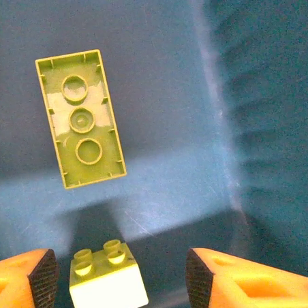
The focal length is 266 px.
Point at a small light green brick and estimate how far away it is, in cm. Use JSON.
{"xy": [104, 282], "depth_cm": 11.5}
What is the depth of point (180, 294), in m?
0.151
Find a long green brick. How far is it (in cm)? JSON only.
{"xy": [80, 127], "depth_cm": 13.0}
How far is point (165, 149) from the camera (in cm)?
14.8
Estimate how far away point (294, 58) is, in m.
0.108
